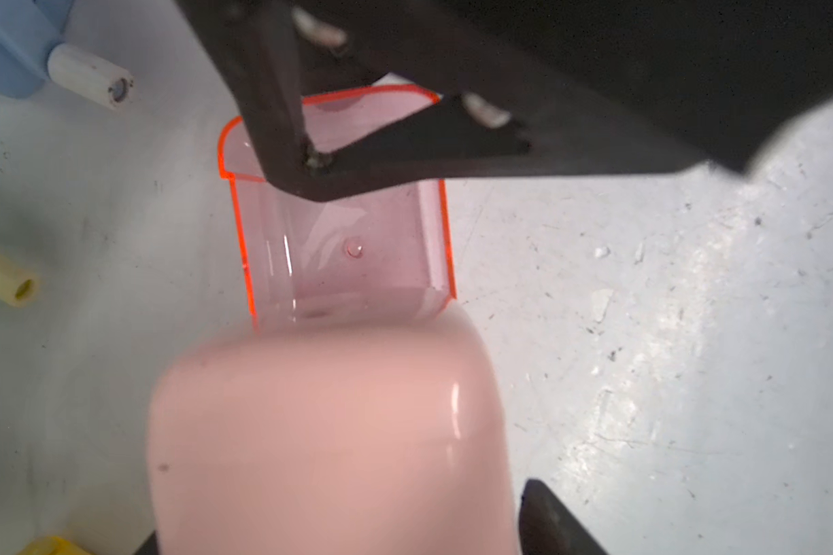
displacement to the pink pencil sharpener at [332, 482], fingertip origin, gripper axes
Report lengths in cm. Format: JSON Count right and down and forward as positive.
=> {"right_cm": -0.2, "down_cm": -3.9, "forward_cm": -2.5}
